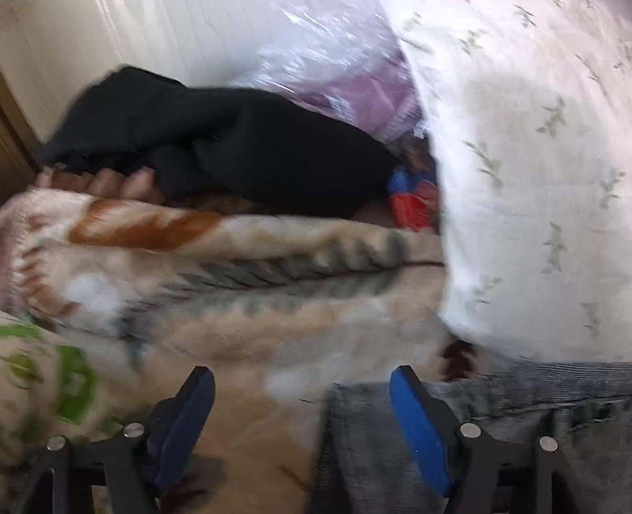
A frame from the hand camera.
nearest to cam (the spot at pixel (447, 364)|the spot at pixel (302, 183)) = The spot at pixel (447, 364).
spatial distance the spot at pixel (447, 364) to the spot at pixel (302, 183) = 142 millimetres.
closest to lens, the spot at pixel (420, 240) or the spot at pixel (188, 67) = The spot at pixel (420, 240).
